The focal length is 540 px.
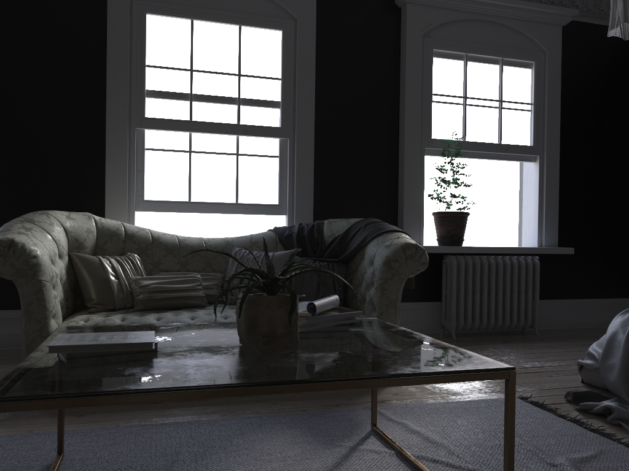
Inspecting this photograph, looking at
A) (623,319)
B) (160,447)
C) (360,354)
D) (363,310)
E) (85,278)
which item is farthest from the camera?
(363,310)

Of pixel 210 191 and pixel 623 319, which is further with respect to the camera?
pixel 210 191

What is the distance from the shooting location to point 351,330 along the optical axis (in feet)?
7.57

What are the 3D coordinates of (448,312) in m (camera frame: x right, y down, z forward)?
(1.33, 0.66, 5.40)

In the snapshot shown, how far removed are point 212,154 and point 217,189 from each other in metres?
0.32

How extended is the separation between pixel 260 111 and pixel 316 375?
12.8 feet

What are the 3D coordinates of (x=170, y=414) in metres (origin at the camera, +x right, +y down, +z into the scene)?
(-0.77, 0.90, 2.91)

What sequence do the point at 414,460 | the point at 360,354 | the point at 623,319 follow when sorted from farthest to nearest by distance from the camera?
the point at 623,319 → the point at 414,460 → the point at 360,354

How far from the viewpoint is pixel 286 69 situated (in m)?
5.08

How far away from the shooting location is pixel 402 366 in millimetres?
1649

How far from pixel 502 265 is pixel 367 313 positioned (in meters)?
2.22

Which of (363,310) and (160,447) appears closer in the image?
(160,447)

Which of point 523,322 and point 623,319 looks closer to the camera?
point 623,319

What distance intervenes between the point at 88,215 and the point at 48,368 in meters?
2.73

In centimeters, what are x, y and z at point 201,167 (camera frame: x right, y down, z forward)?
(-103, -72, 495)

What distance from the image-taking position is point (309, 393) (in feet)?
11.0

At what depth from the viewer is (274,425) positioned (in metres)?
2.74

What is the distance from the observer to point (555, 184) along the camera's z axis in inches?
232

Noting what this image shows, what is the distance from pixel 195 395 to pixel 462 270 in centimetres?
430

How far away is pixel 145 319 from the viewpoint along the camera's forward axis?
3.36 metres

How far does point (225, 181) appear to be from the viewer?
5.01 metres

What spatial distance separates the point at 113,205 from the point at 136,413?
7.41ft

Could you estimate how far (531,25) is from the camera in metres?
5.79
